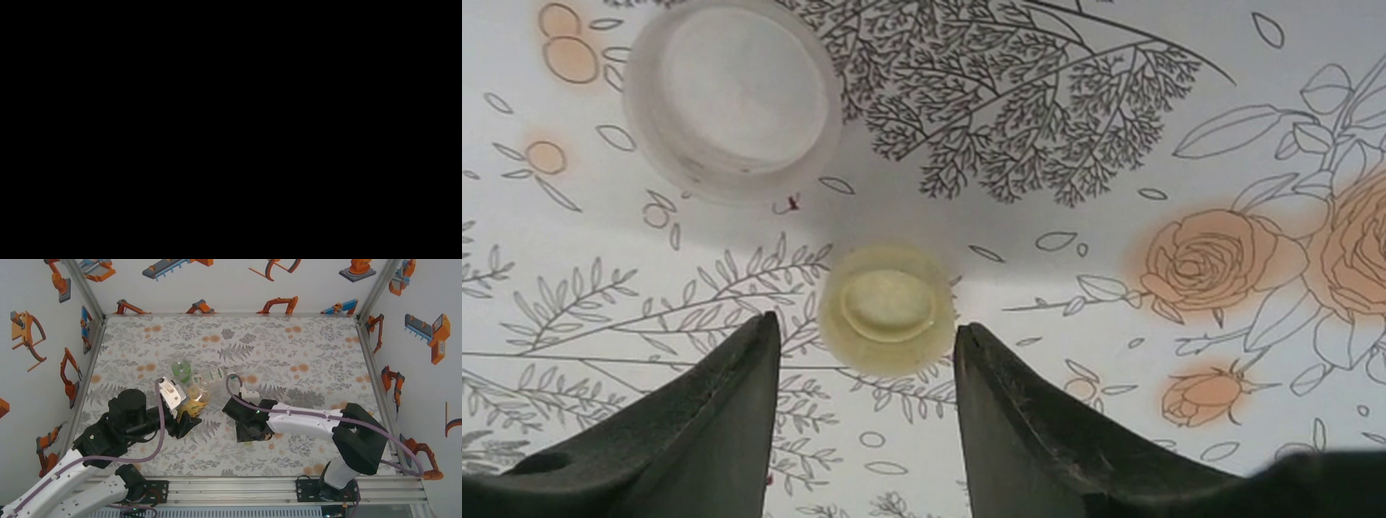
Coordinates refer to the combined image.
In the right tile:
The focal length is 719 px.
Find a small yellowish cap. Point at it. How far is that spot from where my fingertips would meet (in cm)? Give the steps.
Where the fingertips would meet: at (864, 334), depth ≈ 14.9 cm
Small yellowish cap: at (887, 301), depth ≈ 16.2 cm
Forward = object depth − fingertip depth = 16.2 − 14.9 = 1.3 cm
Right of the fingertips ≈ 0.5 cm
Down from the fingertips ≈ -0.6 cm
Straight-line distance = √(forward² + right² + down²) = √(1.3² + 0.5² + (-0.6)²) = 1.5 cm
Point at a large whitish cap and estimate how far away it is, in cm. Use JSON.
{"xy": [731, 94], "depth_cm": 14.1}
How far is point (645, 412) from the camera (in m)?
0.093
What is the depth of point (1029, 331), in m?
0.171
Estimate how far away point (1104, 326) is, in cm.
16.8
